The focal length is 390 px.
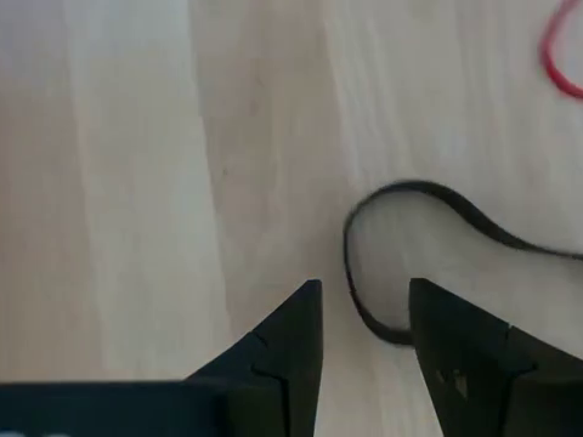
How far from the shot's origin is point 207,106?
0.465 ft

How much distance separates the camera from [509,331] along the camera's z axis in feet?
0.225

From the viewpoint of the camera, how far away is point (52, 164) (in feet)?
0.486

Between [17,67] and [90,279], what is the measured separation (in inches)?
3.24

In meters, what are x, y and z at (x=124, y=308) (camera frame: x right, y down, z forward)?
(-0.058, 0.032, 0.142)

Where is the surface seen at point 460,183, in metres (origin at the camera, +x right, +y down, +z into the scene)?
(0.058, -0.012, 0.129)

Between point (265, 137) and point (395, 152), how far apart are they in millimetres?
45

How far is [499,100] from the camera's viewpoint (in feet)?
0.422

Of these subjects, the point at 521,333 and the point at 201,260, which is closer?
the point at 521,333

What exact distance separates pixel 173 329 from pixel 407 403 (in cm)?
8.4

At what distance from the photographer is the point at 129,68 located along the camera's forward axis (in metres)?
0.146

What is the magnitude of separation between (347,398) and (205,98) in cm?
11.5

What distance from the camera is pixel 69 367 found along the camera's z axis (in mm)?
144

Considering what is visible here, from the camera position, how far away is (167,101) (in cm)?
14.4

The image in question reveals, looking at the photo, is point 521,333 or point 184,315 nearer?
point 521,333

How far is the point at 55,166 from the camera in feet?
0.486

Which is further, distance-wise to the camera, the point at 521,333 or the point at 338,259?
the point at 338,259
